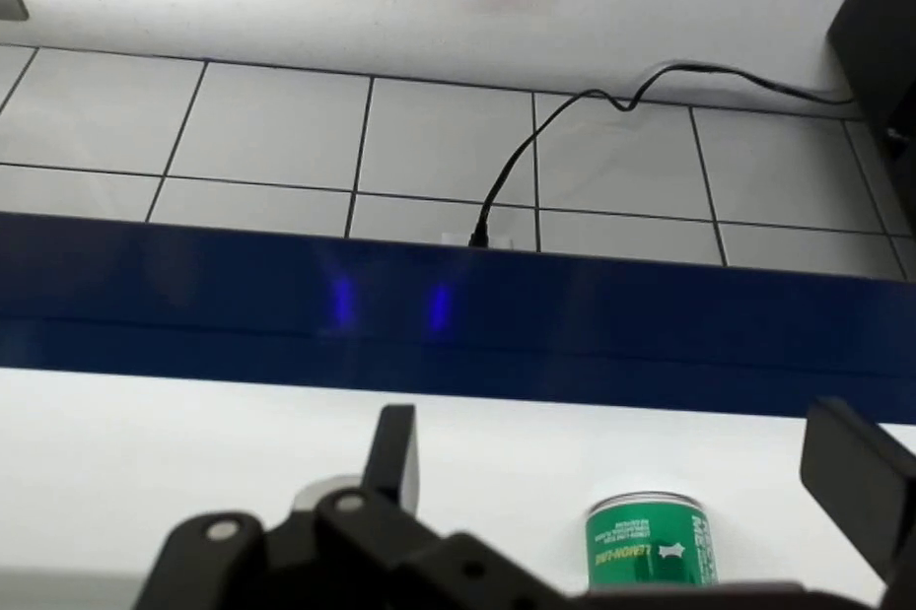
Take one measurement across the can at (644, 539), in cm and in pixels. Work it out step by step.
Actual size ≈ 5.8 cm
Edges: (586, 542), (711, 537)
Apparent size = √((711 - 586)² + (542 - 537)²) = 125 px
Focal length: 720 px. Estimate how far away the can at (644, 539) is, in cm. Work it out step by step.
Depth = focal length · actual size / apparent size = 720 · 5.8 / 125 = 33.4 cm
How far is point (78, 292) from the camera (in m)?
0.272
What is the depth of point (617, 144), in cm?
87.2
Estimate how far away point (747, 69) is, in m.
0.880
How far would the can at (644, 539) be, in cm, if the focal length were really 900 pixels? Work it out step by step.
Depth = focal length · actual size / apparent size = 900 · 5.8 / 125 = 41.8 cm
